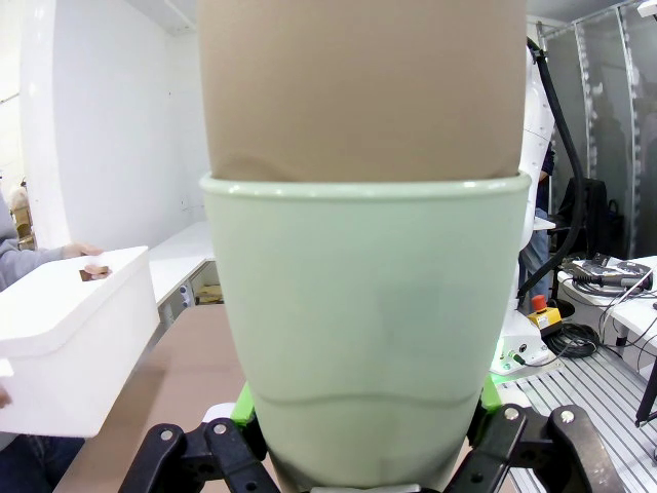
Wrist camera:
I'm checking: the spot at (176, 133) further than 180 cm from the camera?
Yes.
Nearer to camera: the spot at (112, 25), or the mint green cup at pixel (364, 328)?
The mint green cup at pixel (364, 328).
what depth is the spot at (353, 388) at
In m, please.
0.07 m.
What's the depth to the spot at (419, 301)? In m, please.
0.06 m.
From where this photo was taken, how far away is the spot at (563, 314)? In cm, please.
94 cm.
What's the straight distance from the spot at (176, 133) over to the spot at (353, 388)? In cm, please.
355 cm.
